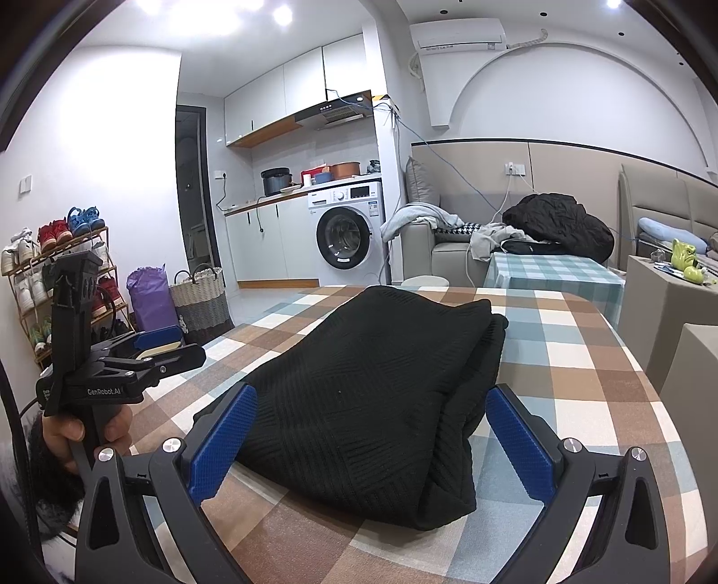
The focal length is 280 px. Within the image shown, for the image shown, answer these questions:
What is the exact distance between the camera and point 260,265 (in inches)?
108.49

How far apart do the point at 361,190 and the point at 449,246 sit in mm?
840

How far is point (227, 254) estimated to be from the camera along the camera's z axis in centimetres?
288.4

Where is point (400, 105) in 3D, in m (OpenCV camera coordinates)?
(0.267, -1.802, 1.913)

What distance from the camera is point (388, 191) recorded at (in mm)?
2041

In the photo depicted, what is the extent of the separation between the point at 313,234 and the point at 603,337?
2329 mm

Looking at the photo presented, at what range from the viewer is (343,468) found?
16.6 cm

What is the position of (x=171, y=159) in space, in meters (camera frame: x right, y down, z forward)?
(-1.550, -1.182, 1.484)

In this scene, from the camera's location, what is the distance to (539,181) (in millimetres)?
2056

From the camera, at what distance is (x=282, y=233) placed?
2.512 meters

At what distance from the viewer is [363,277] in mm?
2310

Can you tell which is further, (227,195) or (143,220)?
(227,195)

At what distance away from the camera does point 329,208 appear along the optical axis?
2.196m

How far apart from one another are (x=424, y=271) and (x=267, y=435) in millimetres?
1833

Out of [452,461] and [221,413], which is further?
[452,461]

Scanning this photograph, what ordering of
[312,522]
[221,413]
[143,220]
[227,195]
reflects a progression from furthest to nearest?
[227,195] → [143,220] → [312,522] → [221,413]

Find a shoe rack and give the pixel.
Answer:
(53, 279)

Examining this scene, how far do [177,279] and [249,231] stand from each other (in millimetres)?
1223
